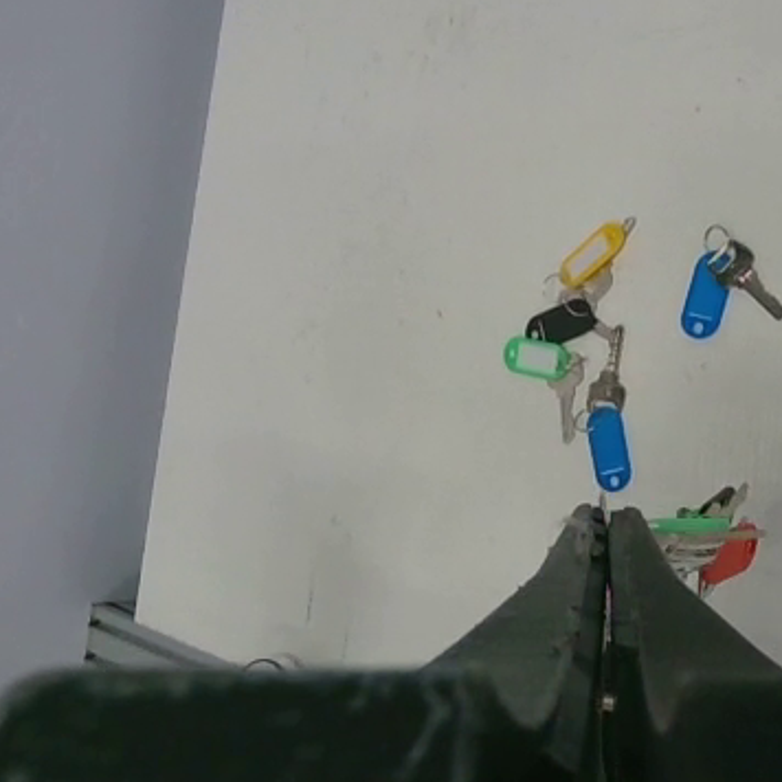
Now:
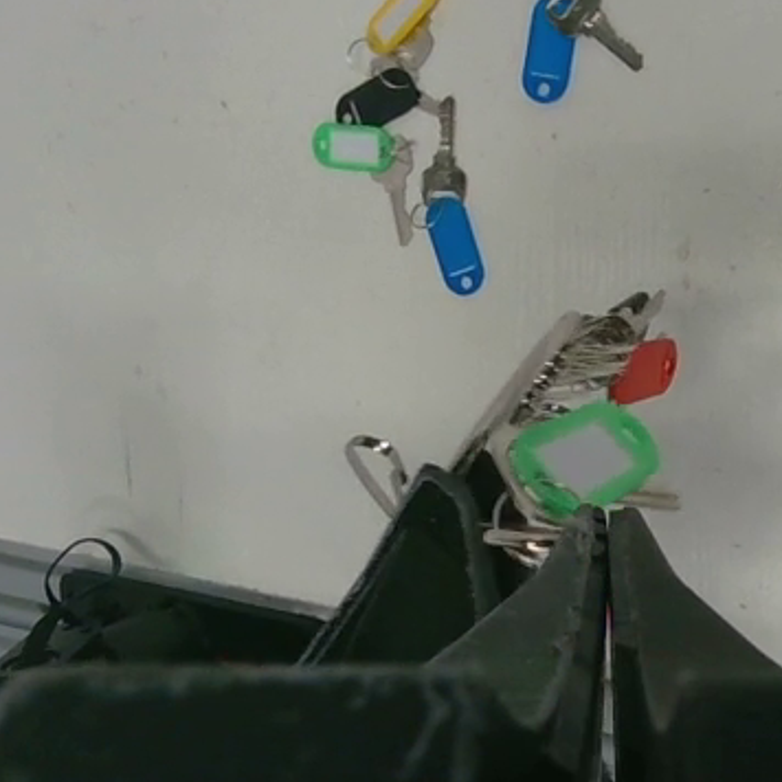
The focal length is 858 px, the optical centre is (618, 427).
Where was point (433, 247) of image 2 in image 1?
[590, 447]
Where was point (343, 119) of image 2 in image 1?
[531, 335]
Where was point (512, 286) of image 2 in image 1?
[654, 488]
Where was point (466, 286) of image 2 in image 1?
[614, 484]
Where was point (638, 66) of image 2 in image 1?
[780, 316]
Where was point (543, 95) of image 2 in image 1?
[697, 332]
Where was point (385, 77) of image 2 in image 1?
[569, 306]
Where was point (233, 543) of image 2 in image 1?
hidden
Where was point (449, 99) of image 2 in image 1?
[619, 328]
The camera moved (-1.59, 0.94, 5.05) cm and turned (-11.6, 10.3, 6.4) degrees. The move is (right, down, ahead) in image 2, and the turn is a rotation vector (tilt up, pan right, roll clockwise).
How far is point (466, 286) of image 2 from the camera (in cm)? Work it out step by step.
Same point in image 1: (614, 484)
Lens distortion: small
With the camera's turn undone = (614, 484) rotated by (11.6, -10.3, -6.4) degrees = (454, 318)
Disparity in y = 318 - 286 = 32 px
Pixels from centre = 318 - 427 = -109 px
Depth = (focal length · move down - pixels from centre · move ahead) / disparity = (858 · 0.94 - (-109) · 5.05) / 32 = (806.52 - (-550.45)) / 32 = 1356.97 / 32 = 42.4 cm
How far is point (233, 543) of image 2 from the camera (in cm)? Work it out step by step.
Same point in image 1: hidden, so can't triangulate
Depth ≈ 49.8 cm
